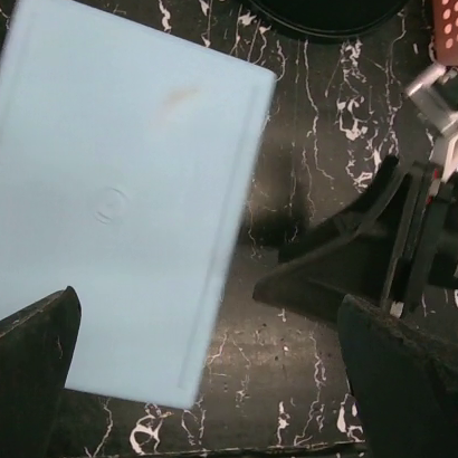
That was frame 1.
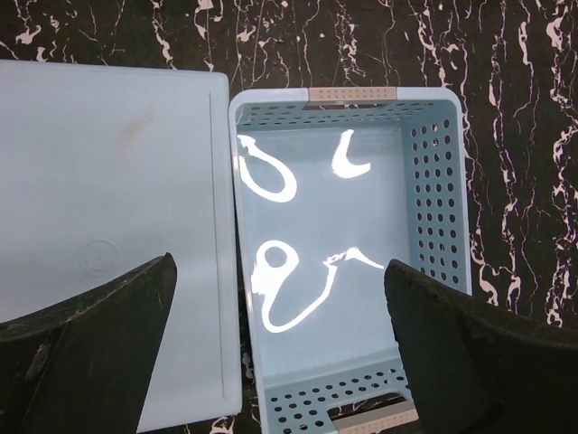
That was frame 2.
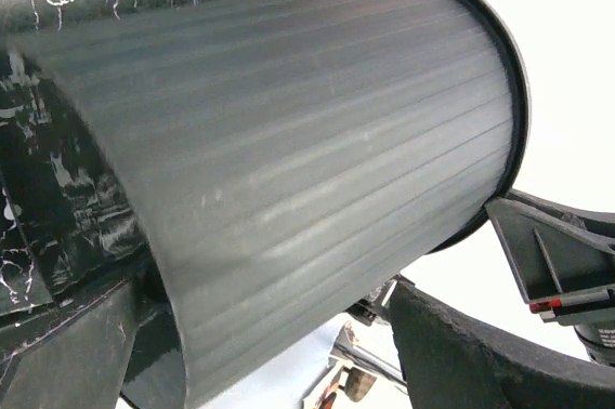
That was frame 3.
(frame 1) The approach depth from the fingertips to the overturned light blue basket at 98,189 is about 0.148m.
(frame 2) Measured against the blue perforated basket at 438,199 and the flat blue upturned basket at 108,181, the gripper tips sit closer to the flat blue upturned basket.
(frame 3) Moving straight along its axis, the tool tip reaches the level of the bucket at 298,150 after 0.037m.
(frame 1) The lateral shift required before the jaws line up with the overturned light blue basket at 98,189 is 0.079m to the left.
